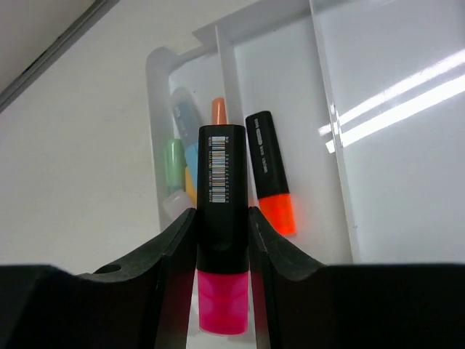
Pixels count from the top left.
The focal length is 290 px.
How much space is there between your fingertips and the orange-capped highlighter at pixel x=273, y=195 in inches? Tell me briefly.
It's 3.5 inches.
